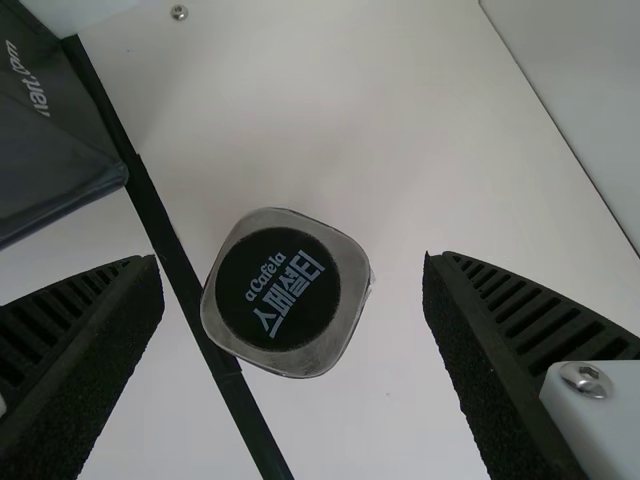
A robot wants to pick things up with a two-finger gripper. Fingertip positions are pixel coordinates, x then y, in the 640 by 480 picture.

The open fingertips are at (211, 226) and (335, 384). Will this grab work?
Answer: Yes

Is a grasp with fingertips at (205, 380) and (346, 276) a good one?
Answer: No

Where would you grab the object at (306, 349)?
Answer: [[201, 258], [378, 325]]

